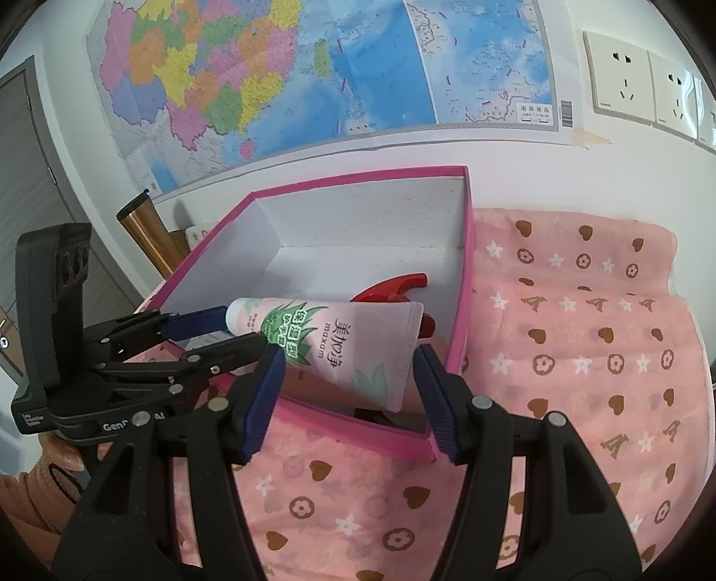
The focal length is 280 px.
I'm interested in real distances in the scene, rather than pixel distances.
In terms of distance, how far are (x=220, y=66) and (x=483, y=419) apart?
0.436m

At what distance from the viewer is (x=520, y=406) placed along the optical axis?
0.563ft

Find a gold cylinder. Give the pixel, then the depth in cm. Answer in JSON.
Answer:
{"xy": [148, 232], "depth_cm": 41.0}

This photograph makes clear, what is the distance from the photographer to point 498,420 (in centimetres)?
6.5

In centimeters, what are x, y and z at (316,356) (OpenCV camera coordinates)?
(-1.7, 3.7, 13.4)

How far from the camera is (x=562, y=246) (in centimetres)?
24.0

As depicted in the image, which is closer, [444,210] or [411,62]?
[411,62]

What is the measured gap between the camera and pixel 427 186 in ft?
0.867

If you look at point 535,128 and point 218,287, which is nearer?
point 535,128

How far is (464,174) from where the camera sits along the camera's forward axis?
237 mm

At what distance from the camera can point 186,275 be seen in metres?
0.279

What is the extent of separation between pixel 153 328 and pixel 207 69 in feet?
1.158

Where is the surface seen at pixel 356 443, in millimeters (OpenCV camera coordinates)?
(4, 120, 181)

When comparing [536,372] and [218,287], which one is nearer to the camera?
[536,372]

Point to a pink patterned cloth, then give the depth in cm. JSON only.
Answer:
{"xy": [581, 340], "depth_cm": 18.2}

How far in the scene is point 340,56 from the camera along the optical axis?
0.709ft

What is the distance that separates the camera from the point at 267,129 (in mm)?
317

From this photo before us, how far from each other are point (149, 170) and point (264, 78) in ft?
1.403

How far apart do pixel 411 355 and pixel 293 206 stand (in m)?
0.288
